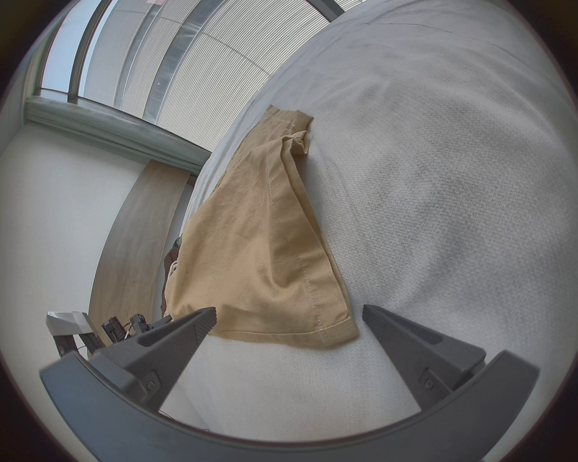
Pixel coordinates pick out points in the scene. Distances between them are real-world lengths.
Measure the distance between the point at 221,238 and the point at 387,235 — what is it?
0.18 meters

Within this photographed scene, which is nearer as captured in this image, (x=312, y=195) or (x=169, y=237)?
(x=312, y=195)

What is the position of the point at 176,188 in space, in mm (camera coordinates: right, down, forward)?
(-904, -342, 1078)

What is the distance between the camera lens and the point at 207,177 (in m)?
0.69

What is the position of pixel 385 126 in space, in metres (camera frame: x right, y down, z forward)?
(0.071, -0.076, 0.089)

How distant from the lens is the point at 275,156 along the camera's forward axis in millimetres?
124

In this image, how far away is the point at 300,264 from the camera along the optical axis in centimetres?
10.8

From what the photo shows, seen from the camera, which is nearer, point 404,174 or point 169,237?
point 404,174

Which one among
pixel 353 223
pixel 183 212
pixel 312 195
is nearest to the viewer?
pixel 353 223

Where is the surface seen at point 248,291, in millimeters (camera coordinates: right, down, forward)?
(-34, 52, 126)

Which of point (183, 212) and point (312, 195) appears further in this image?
point (183, 212)

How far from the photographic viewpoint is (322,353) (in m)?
0.09

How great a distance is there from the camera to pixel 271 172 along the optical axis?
0.12 meters

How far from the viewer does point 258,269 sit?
129 millimetres

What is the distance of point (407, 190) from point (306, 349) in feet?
0.40

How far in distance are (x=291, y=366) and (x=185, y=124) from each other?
150.1 cm

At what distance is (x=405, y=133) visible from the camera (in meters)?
0.08

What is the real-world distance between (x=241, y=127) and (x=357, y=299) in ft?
2.10

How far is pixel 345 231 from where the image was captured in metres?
0.10

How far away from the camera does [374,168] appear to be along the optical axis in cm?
9.3

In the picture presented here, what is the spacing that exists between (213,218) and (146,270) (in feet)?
3.09

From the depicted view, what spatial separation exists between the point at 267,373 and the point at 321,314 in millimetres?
90

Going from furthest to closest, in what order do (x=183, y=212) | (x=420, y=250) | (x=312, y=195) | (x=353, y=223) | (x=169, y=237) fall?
(x=183, y=212)
(x=169, y=237)
(x=312, y=195)
(x=353, y=223)
(x=420, y=250)
